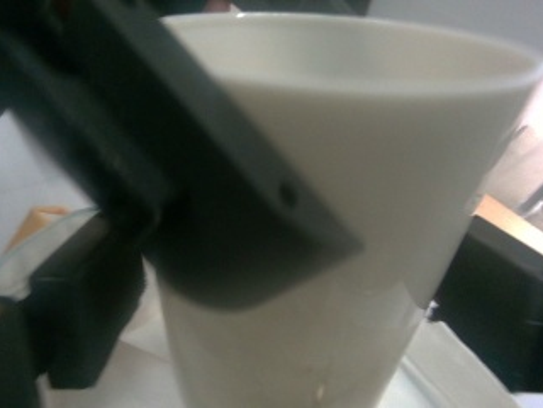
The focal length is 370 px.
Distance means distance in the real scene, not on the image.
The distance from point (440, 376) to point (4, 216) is 313 mm.
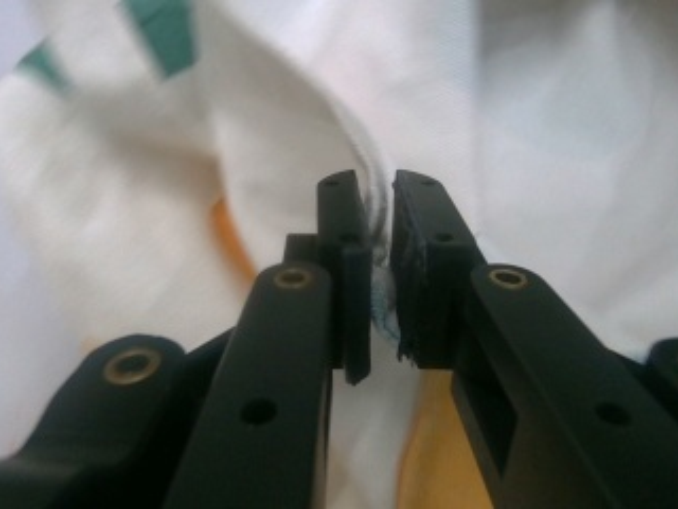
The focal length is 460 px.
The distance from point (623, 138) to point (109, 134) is 206 mm.
